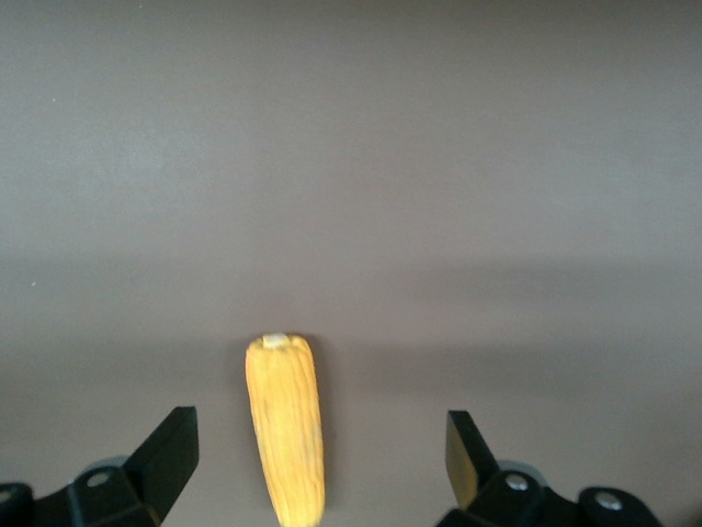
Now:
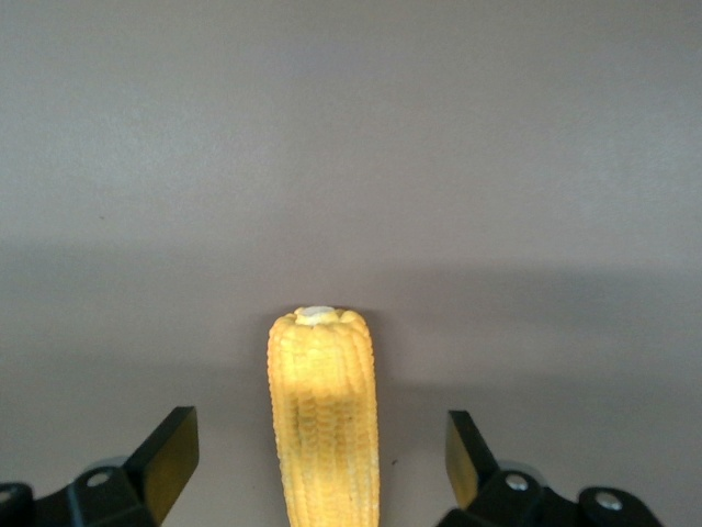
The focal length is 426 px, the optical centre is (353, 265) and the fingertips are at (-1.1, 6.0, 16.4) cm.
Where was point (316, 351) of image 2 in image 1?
[275, 367]
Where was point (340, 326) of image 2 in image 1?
[291, 349]
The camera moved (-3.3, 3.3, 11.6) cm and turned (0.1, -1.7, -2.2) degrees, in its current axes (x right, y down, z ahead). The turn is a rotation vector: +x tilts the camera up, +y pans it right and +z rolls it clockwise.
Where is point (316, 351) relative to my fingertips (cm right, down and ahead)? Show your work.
In image 1: (275, 367)
Lens distortion: small
Without the rotation = (275, 367) rotated by (-0.1, 1.7, 2.2) degrees = (284, 364)
Shift in x = 284 - 316 = -32 px
Pixels from centre = 284 - 353 = -69 px
Depth = (focal length * move right - pixels from centre * move ahead) / shift = (426 * (-3.3) - (-69) * 11.6) / (-32) = (-1405.8 - (-800.4)) / (-32) = -605.4 / (-32) = 18.9 cm
Right of the camera = (x - centre x) * depth / focal length = (316 - 353) * 18.9 / 426 = -1.6 cm
Down from the camera = (y - centre y) * depth / focal length = (351 - 265) * 18.9 / 426 = 3.8 cm
Offset = (right, down, depth) - fingertips = (-1.6, 3.8, 18.9) - (-1.1, 6.0, 16.4) = (-0.5, -2.2, 2.5) cm
Would closing now pinch that exact spot? no
